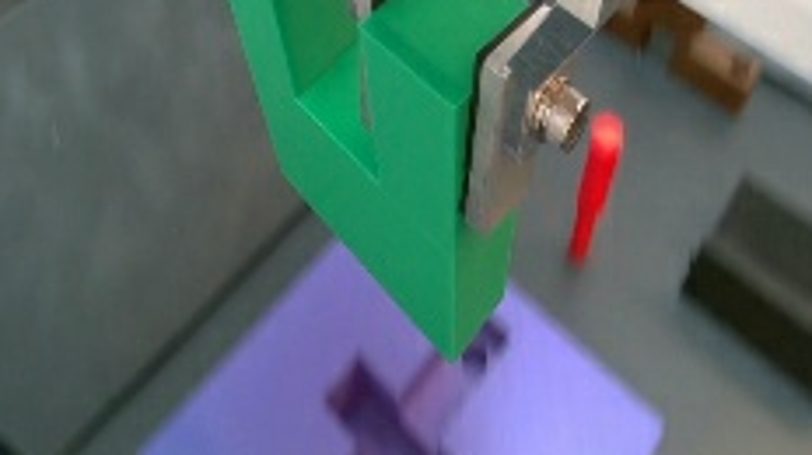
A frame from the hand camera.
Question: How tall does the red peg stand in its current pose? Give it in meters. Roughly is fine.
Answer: Around 0.10 m

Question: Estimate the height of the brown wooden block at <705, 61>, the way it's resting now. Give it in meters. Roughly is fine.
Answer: Around 0.03 m

